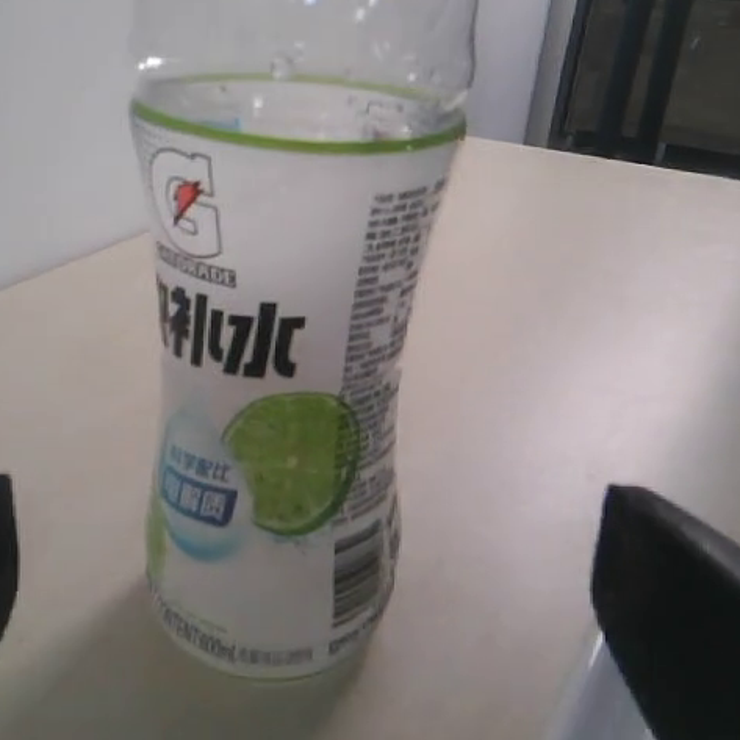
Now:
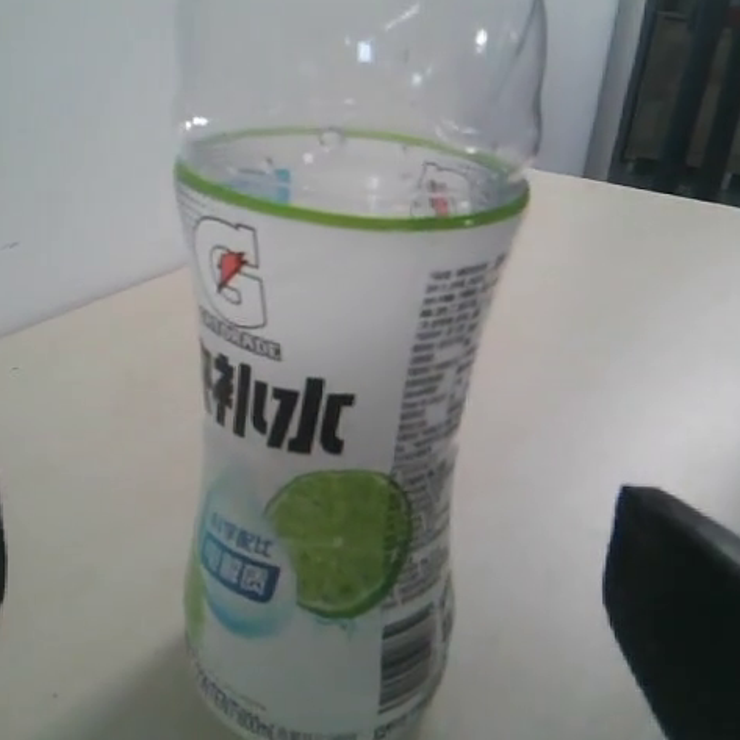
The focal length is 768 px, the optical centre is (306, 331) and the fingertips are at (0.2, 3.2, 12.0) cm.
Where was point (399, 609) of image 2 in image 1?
[349, 525]
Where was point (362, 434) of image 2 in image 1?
[312, 355]
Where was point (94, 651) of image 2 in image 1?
[58, 597]
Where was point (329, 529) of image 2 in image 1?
[283, 450]
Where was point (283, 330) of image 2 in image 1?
[238, 257]
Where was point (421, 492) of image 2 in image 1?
[368, 411]
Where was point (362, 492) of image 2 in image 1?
[313, 413]
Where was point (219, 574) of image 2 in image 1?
[179, 505]
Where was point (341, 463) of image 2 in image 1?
[294, 386]
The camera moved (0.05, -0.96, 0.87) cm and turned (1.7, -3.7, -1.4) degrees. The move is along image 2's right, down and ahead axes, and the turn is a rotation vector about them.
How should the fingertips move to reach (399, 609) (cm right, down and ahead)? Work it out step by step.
Same point in image 1: (349, 525)
Lens distortion: small
Corrected for the turn = (349, 525) rotated by (-1.7, 3.7, 1.4) degrees = (394, 552)
Shift in y = 552 - 609 = -57 px
Pixels from centre = 552 - 331 = 221 px
Depth = (focal length * move down - pixels from centre * move ahead) / shift = (768 * (-0.96) - 221 * 0.87) / (-57) = (-737.28 - 192.27) / (-57) = -929.55 / (-57) = 16.3 cm
Right of the camera = (x - centre x) * depth / focal length = (399 - 306) * 16.3 / 768 = 2.0 cm
Down from the camera = (y - centre y) * depth / focal length = (609 - 331) * 16.3 / 768 = 5.9 cm
From the fingertips = (right, down, depth) - fingertips = (2.0, 5.9, 16.3) - (0.2, 3.2, 12.0) = (1.8, 2.7, 4.3) cm
If I closed now, would that point be between the fingertips? no
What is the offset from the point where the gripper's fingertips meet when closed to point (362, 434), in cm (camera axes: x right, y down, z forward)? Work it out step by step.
Same point in image 1: (312, 355)
Lens distortion: small
Corrected for the turn = (312, 355) rotated by (-1.7, 3.7, 1.4) degrees = (361, 379)
Shift in y = 379 - 434 = -55 px
Pixels from centre = 379 - 331 = 48 px
Depth = (focal length * move down - pixels from centre * move ahead) / shift = (768 * (-0.96) - 48 * 0.87) / (-55) = (-737.28 - 41.76) / (-55) = -779.04 / (-55) = 14.2 cm
Right of the camera = (x - centre x) * depth / focal length = (362 - 306) * 14.2 / 768 = 1.0 cm
Down from the camera = (y - centre y) * depth / focal length = (434 - 331) * 14.2 / 768 = 1.9 cm
From the fingertips = (right, down, depth) - fingertips = (1.0, 1.9, 14.2) - (0.2, 3.2, 12.0) = (0.8, -1.3, 2.2) cm
If I closed now, would that point be between the fingertips? no
